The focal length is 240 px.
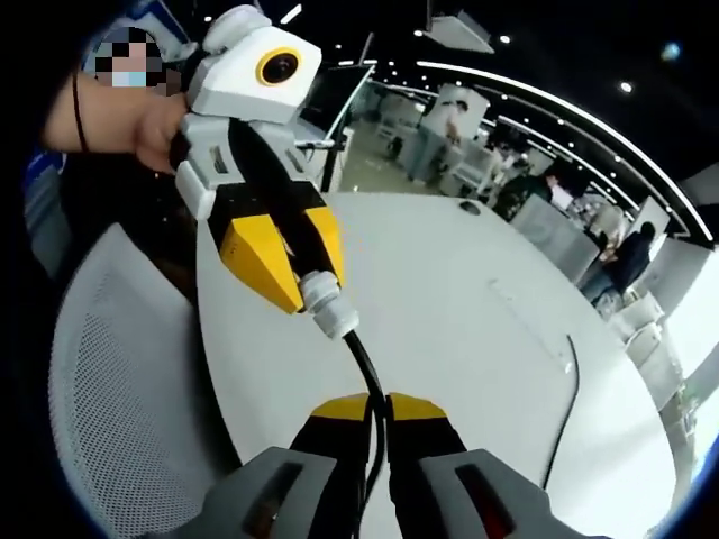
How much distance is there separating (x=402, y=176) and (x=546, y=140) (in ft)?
11.32

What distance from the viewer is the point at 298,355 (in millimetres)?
279

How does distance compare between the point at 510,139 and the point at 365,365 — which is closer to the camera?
the point at 365,365

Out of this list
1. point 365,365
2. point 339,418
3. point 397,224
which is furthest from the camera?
point 397,224

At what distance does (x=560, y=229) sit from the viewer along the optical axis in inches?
32.99

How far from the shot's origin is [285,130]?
5.38 inches

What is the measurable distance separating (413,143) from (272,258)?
396.2 cm

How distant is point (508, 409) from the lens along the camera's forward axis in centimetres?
28.7

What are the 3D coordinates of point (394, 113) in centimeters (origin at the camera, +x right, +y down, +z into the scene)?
(53.7, -362.2, 427.8)

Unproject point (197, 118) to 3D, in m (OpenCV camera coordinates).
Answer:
(-0.097, -0.090, 0.083)

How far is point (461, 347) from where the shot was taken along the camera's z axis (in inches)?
14.19

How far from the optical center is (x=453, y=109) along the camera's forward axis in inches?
104.12

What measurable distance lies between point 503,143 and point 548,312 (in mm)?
3265

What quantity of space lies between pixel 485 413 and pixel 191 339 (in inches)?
16.86

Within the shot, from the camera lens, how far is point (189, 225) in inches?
24.10

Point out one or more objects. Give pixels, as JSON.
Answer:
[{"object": "cable gland", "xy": [328, 305]}, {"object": "mesh chair", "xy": [125, 371]}]

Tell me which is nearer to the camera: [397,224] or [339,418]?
[339,418]

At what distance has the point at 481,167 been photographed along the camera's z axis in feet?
8.11
